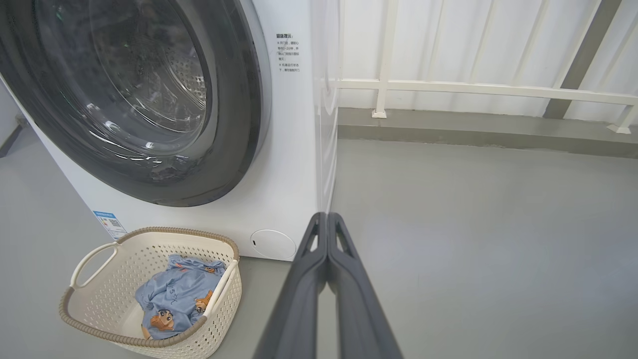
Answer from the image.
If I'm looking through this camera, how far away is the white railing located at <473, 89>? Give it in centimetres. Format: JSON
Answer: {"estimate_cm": 106.5}
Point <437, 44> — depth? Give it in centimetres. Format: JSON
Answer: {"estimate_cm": 100.3}
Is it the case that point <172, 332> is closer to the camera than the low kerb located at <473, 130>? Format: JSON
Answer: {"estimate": true}
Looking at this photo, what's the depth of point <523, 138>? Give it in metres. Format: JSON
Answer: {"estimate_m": 1.043}
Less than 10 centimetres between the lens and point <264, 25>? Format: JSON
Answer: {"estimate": false}
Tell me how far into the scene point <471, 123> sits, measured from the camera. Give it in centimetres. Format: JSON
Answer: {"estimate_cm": 112.8}
